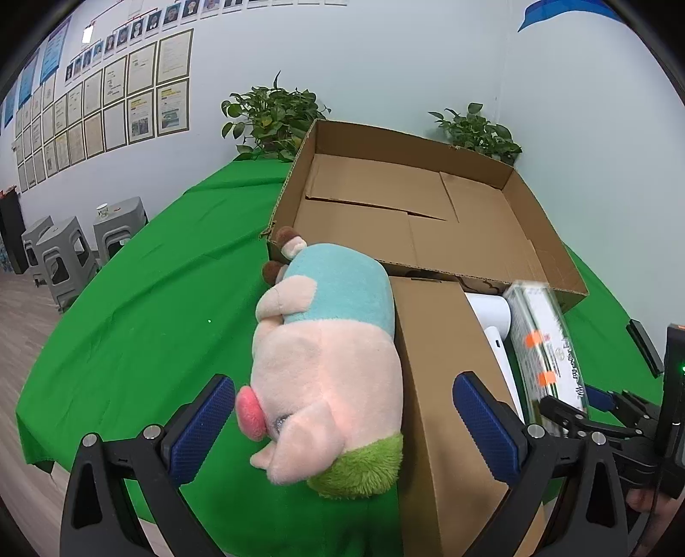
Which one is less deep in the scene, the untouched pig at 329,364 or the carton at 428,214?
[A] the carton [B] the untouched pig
B
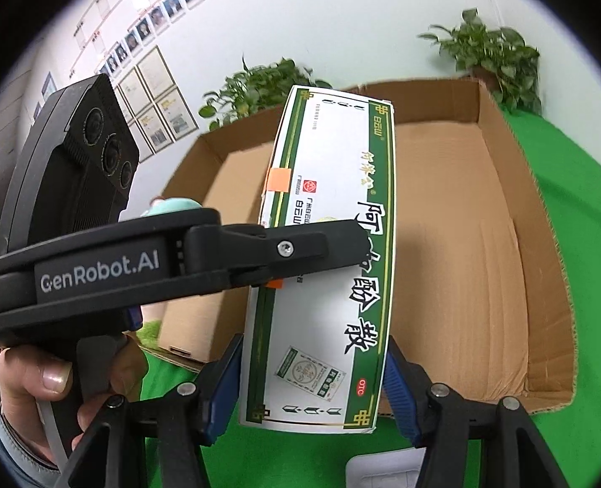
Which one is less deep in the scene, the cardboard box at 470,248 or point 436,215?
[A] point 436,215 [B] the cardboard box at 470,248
B
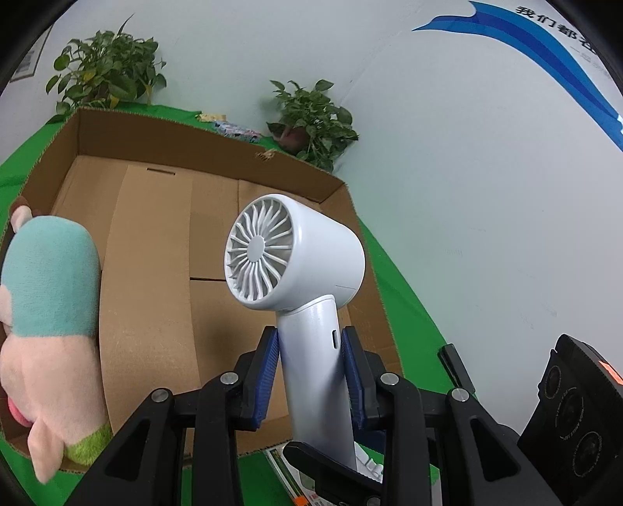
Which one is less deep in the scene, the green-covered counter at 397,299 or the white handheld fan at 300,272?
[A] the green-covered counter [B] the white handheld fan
B
